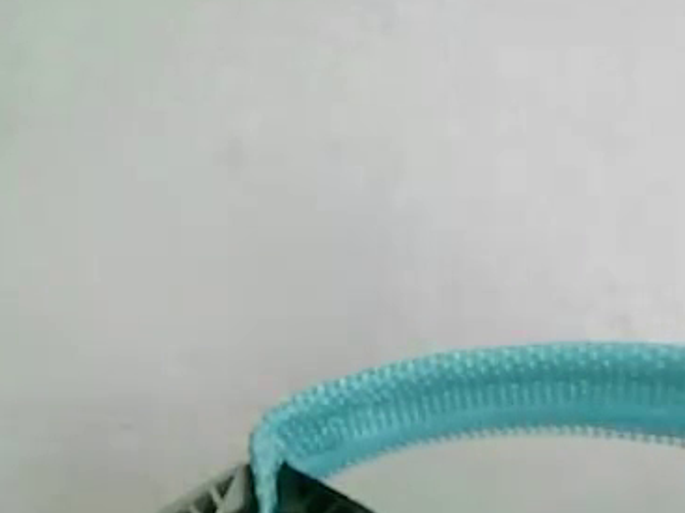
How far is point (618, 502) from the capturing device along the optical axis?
0.269 metres

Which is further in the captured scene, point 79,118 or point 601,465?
point 79,118

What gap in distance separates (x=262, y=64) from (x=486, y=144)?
0.117 meters

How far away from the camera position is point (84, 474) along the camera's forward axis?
1.086 feet

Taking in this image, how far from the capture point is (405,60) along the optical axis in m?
0.377

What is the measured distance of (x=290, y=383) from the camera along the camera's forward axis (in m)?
0.325

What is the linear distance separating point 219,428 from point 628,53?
220mm

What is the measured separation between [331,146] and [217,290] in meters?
0.079

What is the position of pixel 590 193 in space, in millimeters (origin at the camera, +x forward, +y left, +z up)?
(325, -94, 24)

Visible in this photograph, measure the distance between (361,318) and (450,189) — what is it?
64 mm

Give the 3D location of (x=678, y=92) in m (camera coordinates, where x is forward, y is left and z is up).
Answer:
(0.333, -0.128, 0.062)

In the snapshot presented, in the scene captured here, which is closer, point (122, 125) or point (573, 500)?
point (573, 500)

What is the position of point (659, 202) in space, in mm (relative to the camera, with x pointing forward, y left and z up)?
(316, -116, 20)

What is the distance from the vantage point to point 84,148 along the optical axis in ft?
1.338

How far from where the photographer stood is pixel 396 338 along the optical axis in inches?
12.62

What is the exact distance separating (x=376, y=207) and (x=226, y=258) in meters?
0.067

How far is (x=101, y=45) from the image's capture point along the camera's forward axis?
1.425 ft

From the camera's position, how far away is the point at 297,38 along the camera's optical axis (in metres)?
0.400

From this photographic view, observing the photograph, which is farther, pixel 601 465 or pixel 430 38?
pixel 430 38

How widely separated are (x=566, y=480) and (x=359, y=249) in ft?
0.398

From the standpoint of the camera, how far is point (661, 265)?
1.000ft
